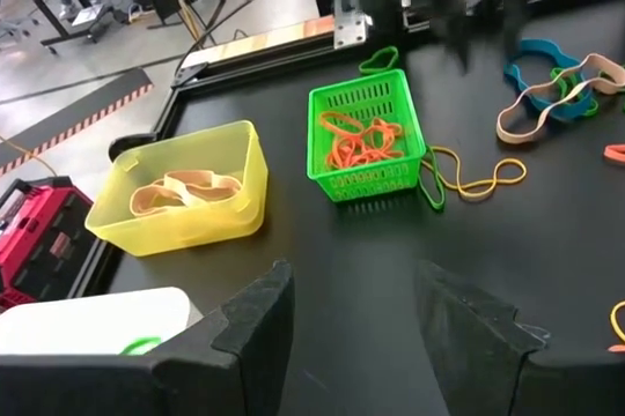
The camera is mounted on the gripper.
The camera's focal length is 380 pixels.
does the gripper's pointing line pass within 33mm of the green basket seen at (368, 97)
No.
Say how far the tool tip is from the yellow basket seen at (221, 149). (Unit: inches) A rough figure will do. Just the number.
15
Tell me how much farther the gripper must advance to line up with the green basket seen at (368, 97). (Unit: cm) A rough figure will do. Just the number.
38
